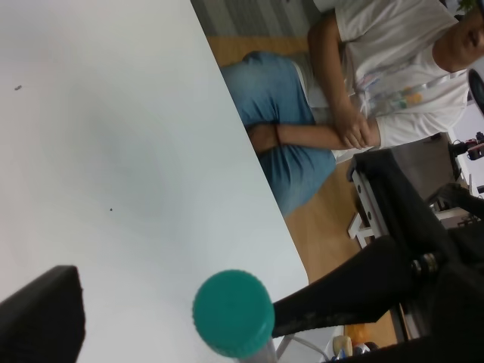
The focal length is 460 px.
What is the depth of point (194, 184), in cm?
47.3
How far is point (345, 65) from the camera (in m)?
1.083
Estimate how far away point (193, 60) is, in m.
0.537
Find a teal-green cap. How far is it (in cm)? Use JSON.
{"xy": [232, 305], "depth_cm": 11.0}
